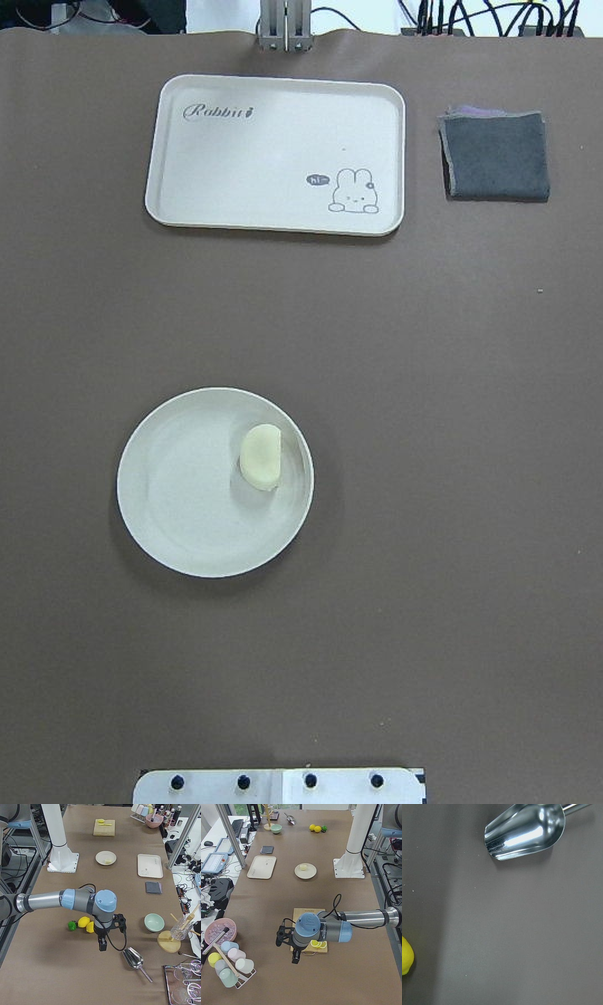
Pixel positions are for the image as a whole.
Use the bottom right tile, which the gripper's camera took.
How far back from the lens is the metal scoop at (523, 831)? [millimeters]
348 mm.
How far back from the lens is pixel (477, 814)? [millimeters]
368 mm.
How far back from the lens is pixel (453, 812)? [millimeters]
363 mm.
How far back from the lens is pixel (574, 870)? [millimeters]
396 mm.
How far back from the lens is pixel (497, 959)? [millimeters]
400 mm.
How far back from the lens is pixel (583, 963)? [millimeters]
418 mm.
